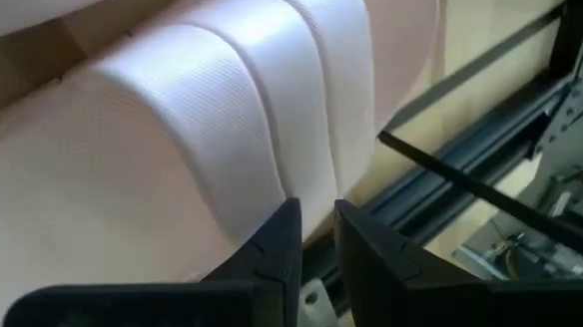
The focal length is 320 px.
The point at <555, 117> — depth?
296 millimeters
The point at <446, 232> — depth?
332 millimeters
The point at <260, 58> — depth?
112 millimeters
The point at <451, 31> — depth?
195 millimeters
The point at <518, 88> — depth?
276 millimeters
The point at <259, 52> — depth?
112 millimeters
